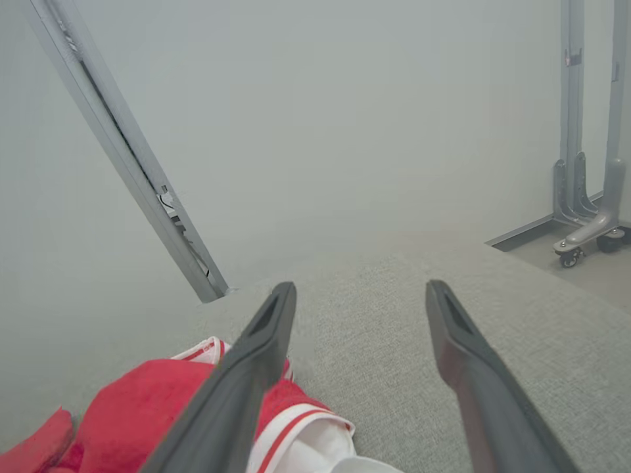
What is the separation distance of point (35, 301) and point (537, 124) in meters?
1.23

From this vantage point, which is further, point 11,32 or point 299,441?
point 11,32

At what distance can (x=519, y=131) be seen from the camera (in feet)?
2.63

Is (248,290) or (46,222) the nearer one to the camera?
(248,290)

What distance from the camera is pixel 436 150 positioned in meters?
0.77

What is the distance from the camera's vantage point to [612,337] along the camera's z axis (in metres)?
0.21

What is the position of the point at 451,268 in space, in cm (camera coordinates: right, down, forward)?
(15.3, 3.6, 35.0)

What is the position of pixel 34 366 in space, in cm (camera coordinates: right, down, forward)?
(-58.4, 27.1, 72.7)

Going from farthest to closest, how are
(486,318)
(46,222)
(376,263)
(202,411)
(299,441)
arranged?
1. (46,222)
2. (376,263)
3. (486,318)
4. (299,441)
5. (202,411)

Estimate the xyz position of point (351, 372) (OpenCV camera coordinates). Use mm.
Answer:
(29, 109, 257)

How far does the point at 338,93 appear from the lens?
680 millimetres

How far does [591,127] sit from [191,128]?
1.02m

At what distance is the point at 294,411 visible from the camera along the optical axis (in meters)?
0.19

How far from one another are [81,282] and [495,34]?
1045 mm

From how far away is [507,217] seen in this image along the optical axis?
89.0 cm

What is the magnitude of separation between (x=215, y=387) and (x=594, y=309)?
310 millimetres

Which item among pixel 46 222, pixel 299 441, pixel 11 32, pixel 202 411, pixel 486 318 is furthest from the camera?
pixel 46 222

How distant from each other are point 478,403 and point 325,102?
69.2 centimetres

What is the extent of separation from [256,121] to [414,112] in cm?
35.4

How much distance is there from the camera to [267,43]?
624 mm

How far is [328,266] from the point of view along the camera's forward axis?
44.4cm

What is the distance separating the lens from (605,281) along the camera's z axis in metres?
0.69

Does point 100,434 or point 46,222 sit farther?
point 46,222
